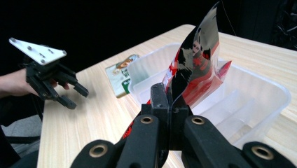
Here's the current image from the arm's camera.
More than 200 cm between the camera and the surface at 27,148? Nope.
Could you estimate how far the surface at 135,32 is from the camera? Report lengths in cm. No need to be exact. Roughly 105 cm.
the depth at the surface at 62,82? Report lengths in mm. Roughly 396 mm.
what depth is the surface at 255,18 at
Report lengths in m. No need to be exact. Roughly 1.16 m.
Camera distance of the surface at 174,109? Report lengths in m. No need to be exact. Roughly 0.08 m.
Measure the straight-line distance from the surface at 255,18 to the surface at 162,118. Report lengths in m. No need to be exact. Roughly 1.46 m.
